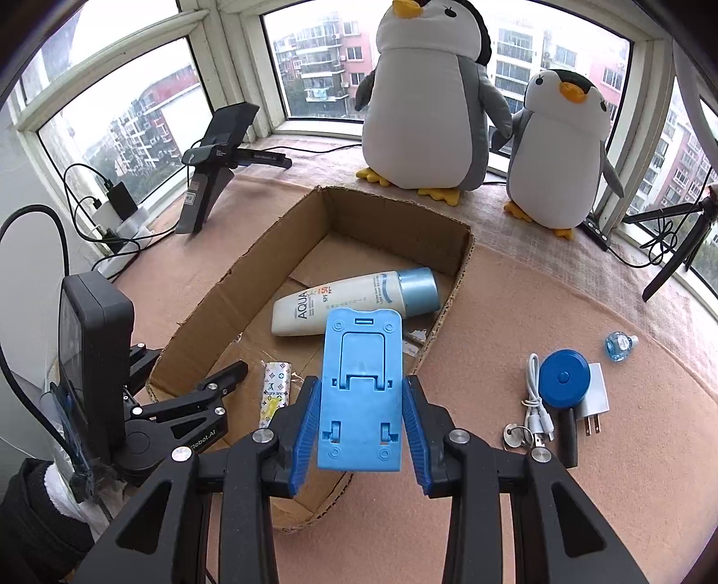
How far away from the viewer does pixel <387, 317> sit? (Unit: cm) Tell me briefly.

Pixel <387, 317> is at a depth of 13.5 cm.

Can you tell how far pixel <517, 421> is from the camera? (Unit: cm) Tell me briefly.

From the lens, pixel <517, 421> is about 18.7 cm away.

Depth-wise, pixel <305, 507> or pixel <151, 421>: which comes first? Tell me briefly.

Looking at pixel <305, 507> and pixel <151, 421>, what sits nearer the lens is pixel <151, 421>.

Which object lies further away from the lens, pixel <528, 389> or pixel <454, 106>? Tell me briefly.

Between pixel <528, 389> and pixel <454, 106>, the greater distance from the camera belongs to pixel <454, 106>.

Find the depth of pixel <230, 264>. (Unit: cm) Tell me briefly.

Pixel <230, 264> sits 30.9 cm from the camera.

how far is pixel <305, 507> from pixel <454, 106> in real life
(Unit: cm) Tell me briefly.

The distance from pixel <454, 106> to pixel <305, 507> is 40.8 cm.

